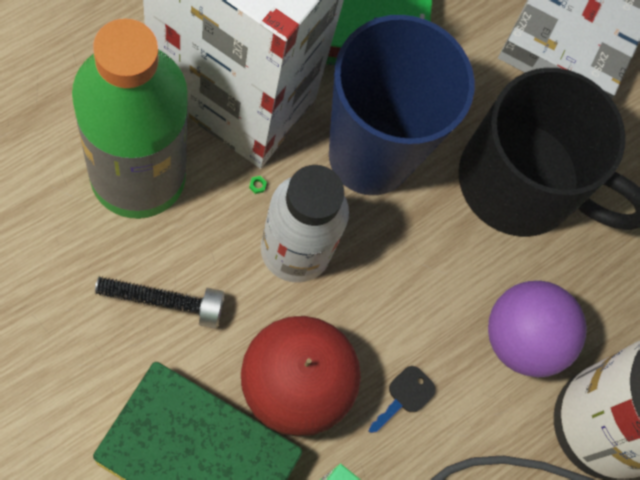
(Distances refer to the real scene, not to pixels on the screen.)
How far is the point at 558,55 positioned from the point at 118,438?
36.4 centimetres

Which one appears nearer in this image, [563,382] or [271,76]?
[271,76]

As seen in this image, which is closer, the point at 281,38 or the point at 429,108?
the point at 281,38

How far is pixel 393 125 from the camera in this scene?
0.687 meters

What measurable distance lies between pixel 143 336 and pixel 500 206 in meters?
0.227

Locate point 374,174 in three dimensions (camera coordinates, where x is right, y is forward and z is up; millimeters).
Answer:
(32, 631, 38)

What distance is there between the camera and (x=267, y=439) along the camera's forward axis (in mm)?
595

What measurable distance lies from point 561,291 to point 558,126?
123 millimetres

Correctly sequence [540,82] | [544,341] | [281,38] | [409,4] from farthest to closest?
[409,4] > [540,82] > [544,341] > [281,38]

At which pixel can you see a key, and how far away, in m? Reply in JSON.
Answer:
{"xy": [406, 394], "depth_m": 0.637}

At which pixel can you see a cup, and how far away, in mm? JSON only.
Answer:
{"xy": [396, 99], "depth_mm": 663}

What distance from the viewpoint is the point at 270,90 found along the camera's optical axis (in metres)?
0.571

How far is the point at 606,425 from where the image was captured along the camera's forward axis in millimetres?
571

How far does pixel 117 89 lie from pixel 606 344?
340 millimetres

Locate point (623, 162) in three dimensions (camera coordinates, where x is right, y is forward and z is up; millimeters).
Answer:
(199, 707, 51)

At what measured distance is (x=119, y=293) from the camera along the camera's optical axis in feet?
2.045

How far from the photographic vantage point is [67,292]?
63.4 centimetres

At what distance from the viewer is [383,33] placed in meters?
0.601

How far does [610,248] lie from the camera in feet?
2.252
